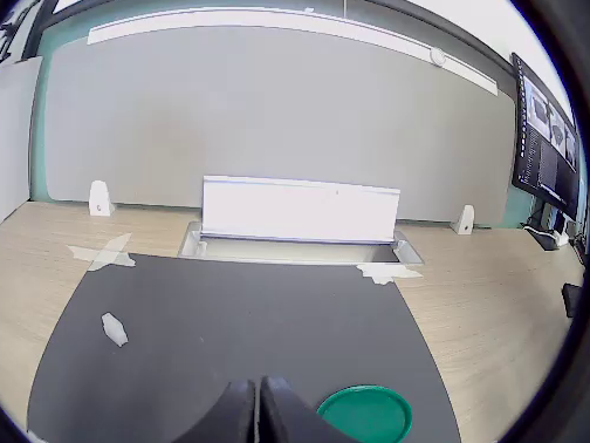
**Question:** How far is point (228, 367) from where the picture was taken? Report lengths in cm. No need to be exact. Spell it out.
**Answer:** twenty-five centimetres

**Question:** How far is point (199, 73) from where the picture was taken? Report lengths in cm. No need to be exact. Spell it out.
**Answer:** forty-two centimetres

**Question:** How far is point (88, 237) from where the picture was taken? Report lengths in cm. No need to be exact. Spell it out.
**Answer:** forty-one centimetres

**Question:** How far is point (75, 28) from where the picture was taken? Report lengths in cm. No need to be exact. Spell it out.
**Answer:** thirty-six centimetres

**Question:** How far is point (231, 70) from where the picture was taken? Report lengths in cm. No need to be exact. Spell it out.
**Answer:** forty-two centimetres

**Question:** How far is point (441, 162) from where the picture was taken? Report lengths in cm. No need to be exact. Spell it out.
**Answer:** fifty-two centimetres

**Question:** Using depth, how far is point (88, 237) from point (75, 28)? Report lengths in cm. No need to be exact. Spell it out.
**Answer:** forty-three centimetres

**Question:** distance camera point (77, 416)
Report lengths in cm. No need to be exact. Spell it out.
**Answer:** fourteen centimetres

